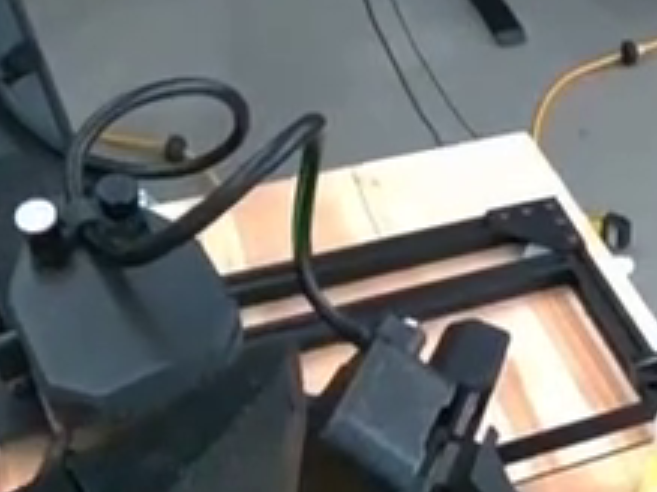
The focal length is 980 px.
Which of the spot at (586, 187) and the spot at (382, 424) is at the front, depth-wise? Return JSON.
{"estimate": "spot at (382, 424)"}
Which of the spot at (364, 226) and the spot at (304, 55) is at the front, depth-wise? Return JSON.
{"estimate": "spot at (364, 226)"}
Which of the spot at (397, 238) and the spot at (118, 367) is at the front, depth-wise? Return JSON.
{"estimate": "spot at (118, 367)"}
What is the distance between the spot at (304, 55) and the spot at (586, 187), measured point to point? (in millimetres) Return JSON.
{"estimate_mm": 820}
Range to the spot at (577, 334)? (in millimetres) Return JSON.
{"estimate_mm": 695}
